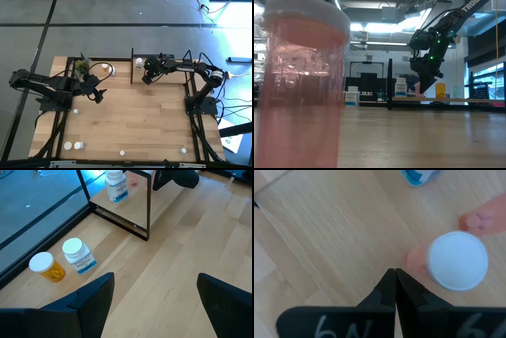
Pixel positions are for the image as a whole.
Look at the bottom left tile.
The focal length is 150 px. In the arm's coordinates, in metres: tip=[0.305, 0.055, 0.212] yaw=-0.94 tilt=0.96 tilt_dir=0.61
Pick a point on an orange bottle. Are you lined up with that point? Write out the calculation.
Orange bottle: pixel (48, 267)
Going straight down, the gripper lands at: (144, 330)
Offset right in the picture ≈ -0.191 m
Offset up in the picture ≈ 0.102 m
Picture right, in the arm's axes = (cos(yaw), sin(yaw)) = (cos(-0.94), sin(-0.94)) = (0.590, -0.808)
Picture up, in the arm's axes = (-sin(yaw), cos(yaw)) = (0.808, 0.590)
Move = offset right · picture right + offset up · picture up = -0.191 · (0.590, -0.808) + 0.102 · (0.808, 0.590) = (-0.030, 0.215) m
Goal = tip + move = (0.305, 0.055) + (-0.030, 0.215) = (0.275, 0.270) m
Distance to move = √((-0.030)² + 0.215²) = 0.217 m
Lined up (within 0.02 m)? 0.217 ≥ 0.02, so no
